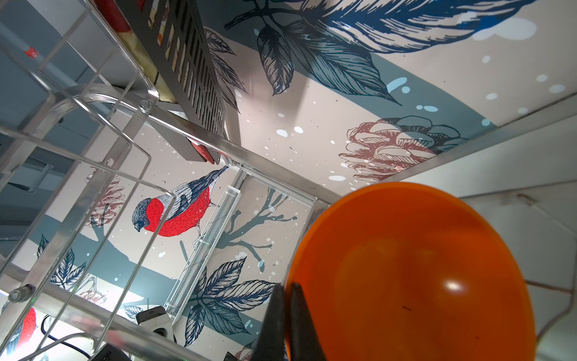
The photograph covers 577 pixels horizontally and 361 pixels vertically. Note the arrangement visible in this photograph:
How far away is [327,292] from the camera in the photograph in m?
0.123

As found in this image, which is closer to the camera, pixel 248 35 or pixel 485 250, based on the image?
pixel 485 250

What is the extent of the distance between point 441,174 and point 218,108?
1.214ft

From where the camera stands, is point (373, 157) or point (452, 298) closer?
point (452, 298)

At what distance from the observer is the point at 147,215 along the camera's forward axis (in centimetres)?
77.3

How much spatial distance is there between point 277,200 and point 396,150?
1.809 ft

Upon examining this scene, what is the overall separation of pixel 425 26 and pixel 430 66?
0.043 m

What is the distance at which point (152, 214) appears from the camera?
77.5cm

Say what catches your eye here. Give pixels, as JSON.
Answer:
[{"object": "orange bowl", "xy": [412, 272]}]

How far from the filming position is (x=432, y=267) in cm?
12.2

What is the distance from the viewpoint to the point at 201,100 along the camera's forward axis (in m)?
0.283

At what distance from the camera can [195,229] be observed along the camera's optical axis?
78.1cm

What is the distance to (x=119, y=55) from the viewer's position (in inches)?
6.13

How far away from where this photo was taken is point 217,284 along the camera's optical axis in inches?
29.43

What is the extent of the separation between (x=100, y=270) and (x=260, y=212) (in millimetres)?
588

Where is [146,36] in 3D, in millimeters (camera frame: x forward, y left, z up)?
(148, 104, 97)

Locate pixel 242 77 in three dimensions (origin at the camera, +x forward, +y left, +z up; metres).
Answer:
(0.398, 0.088, 0.184)

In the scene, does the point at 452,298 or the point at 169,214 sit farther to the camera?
the point at 169,214
